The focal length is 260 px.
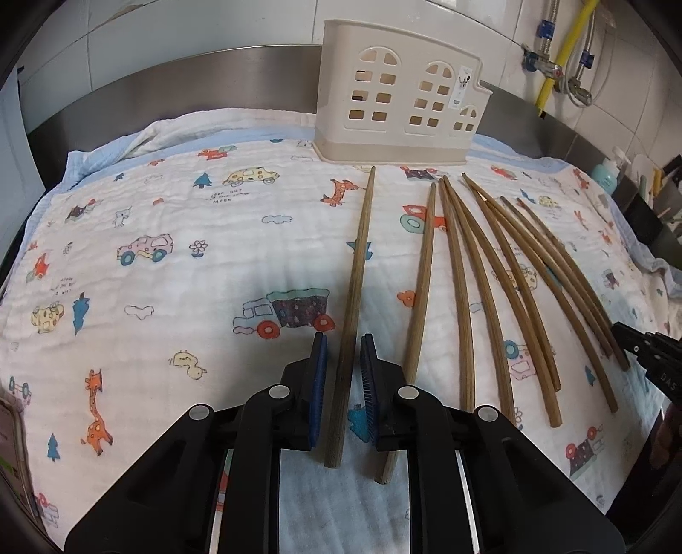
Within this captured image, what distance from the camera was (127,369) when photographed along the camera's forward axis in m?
0.10

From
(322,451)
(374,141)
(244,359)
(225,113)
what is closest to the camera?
(322,451)

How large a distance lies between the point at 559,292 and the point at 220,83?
42.1 cm

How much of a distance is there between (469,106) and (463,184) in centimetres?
9.2

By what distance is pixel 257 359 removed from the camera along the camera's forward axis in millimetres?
117

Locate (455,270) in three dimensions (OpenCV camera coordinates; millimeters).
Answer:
(76, -4, 168)

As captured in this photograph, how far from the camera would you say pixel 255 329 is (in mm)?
127

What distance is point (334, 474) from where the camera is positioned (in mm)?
88

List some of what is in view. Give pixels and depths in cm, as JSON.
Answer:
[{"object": "cream house-shaped utensil holder", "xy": [398, 91], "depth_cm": 18.9}, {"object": "cloth", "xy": [170, 264], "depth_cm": 14.3}, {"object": "raised back wall", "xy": [192, 81], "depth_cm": 21.4}]

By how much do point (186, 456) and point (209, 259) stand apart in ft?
0.42

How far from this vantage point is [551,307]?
160 mm

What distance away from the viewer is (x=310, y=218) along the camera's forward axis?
0.601 feet

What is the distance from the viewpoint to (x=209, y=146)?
0.24m

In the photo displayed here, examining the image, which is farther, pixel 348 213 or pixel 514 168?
pixel 514 168

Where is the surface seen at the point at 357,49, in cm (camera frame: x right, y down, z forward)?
(1.1, -17.9, 15.1)

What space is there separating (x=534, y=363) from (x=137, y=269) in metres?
0.27

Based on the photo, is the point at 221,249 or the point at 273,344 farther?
the point at 221,249

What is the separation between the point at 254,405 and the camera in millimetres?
66
